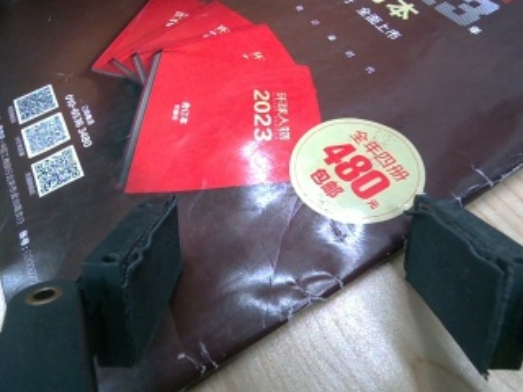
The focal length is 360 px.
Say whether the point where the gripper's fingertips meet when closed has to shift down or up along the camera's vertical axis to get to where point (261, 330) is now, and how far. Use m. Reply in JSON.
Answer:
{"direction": "down", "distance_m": 0.029}

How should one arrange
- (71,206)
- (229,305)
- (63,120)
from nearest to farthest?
1. (229,305)
2. (71,206)
3. (63,120)

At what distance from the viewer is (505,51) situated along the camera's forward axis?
13.9 cm

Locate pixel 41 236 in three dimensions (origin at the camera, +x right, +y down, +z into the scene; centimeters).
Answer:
(-7.1, 1.3, 11.5)

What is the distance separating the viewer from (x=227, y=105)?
0.14m

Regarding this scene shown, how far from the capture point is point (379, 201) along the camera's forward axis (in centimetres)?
10.9

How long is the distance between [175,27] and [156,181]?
0.278 feet

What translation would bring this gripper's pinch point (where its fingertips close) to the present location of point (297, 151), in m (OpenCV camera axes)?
(0.003, -0.022, 0.009)

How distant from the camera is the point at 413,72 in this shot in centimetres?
13.7

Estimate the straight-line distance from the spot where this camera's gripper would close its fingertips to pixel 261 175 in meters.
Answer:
0.02

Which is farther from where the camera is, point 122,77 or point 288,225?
point 122,77

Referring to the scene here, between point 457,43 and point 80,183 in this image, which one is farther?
point 457,43

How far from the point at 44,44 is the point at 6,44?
20mm

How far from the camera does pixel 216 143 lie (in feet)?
0.41

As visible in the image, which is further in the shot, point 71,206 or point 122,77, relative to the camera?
point 122,77

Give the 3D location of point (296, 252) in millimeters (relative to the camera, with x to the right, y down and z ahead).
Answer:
(10, 16, 104)

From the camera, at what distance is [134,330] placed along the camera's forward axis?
65 mm

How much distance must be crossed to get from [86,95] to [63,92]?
1.1 centimetres

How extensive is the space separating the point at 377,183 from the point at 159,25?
0.12 meters

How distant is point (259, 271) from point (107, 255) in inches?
1.86

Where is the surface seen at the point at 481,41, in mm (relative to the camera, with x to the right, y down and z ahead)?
(90, -63, 143)

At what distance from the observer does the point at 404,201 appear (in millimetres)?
108

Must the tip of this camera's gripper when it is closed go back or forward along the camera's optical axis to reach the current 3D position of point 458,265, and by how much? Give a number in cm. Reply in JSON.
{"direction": "back", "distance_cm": 4.3}

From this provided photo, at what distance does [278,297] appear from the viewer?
9.8 centimetres

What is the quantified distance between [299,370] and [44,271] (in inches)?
2.99

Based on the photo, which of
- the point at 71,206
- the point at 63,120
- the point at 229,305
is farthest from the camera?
the point at 63,120

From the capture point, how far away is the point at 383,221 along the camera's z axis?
0.345ft
